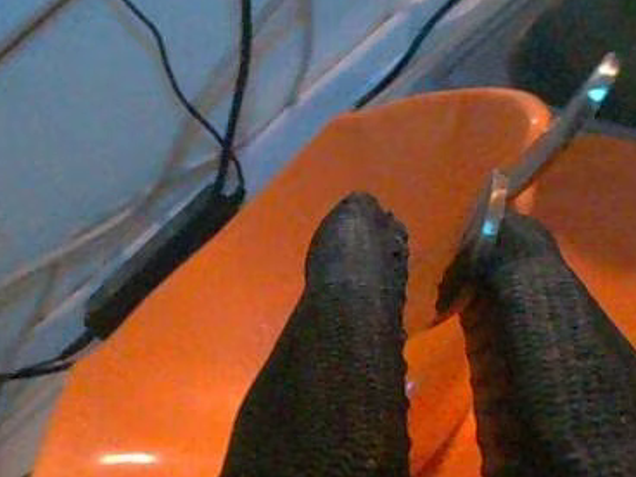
Input: distance from camera to the point at 521,69, in cm? Just the number.
Output: 41.8
Input: Now find how far the point at 211,180 is from the point at 242,248. In cm, please. Just the number.
Output: 23.8
Input: distance camera the point at 586,4
In cm, please. Just the number.
Output: 44.3
Input: How far into the scene is the point at 83,413, counting from the camera, in cm? Just the number.
Output: 27.3
Input: Depth to the point at 211,180, please. In cm, please. Just the number.
Output: 53.3
